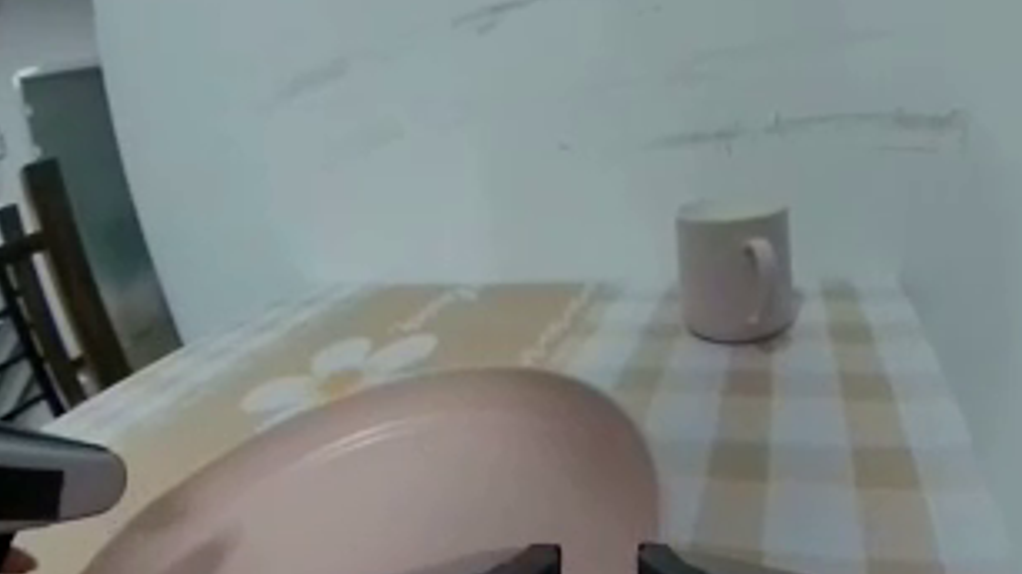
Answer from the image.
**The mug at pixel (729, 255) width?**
7.7 centimeters

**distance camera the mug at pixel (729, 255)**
32.9 centimeters

